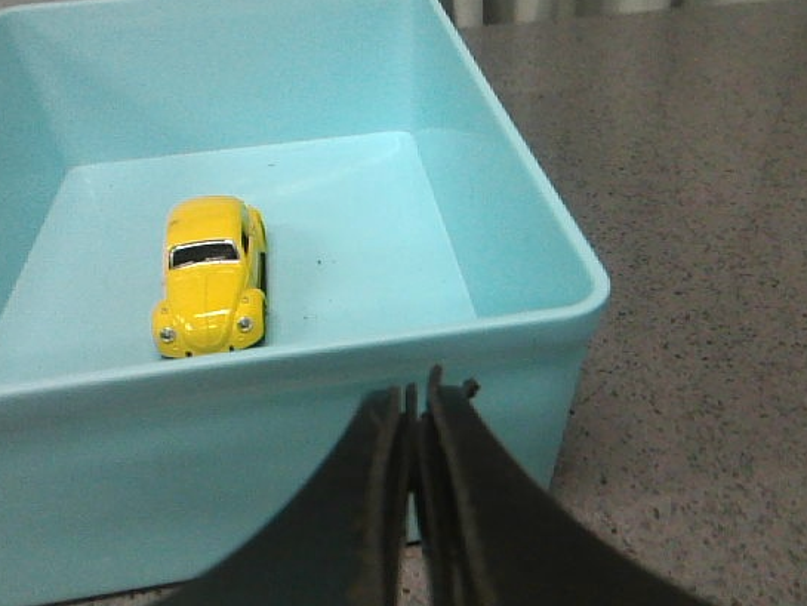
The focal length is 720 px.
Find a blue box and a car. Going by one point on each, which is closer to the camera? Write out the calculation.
Blue box: pixel (102, 465), depth ≈ 18.7 cm
Car: pixel (211, 313), depth ≈ 30.1 cm
Comparison: 18.7 < 30.1
Closer: blue box
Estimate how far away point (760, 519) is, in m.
0.245
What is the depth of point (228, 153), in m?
0.465
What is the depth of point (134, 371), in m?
0.169
